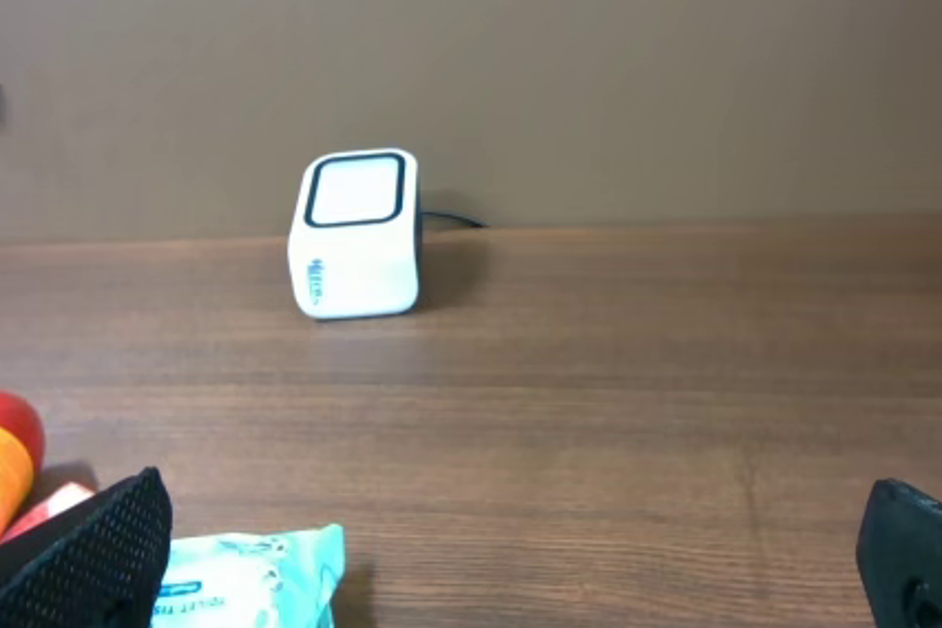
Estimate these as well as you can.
How broad is the white barcode scanner? Report lengths in inches. Answer: 3.7 inches.
between the white barcode scanner and the mint-green pouch which is further from camera Answer: The white barcode scanner.
I'd like to know the distance between the mint-green pouch at (248, 582) and the white barcode scanner at (352, 244). Report lengths in inches. Answer: 10.3 inches.
